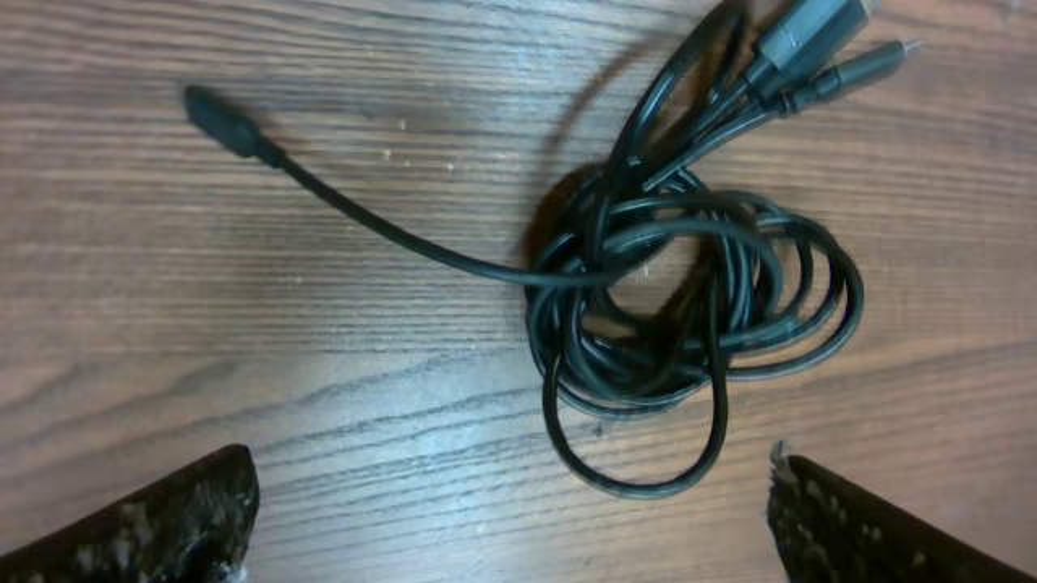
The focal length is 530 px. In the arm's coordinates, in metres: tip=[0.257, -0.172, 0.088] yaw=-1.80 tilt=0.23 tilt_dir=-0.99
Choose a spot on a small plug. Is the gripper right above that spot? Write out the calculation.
Small plug: pixel (217, 115)
Going straight down, the gripper lands at: (475, 308)
Offset right in the picture: about -0.075 m
Offset up in the picture: about 0.064 m
Picture right, in the arm's axes = (cos(yaw), sin(yaw)) = (cos(-1.80), sin(-1.80)) = (-0.227, -0.974)
Picture up, in the arm's axes = (-sin(yaw), cos(yaw)) = (0.974, -0.227)
Move = offset right * picture right + offset up * picture up = -0.075 * (-0.227, -0.974) + 0.064 * (0.974, -0.227) = (0.079, 0.059) m
Goal = tip + move = (0.257, -0.172) + (0.079, 0.059) = (0.336, -0.113) m
Length of the move = sqrt(0.079^2 + 0.059^2) = 0.099 m
Lined up (within 0.02 m)? 0.099 >= 0.02, so no
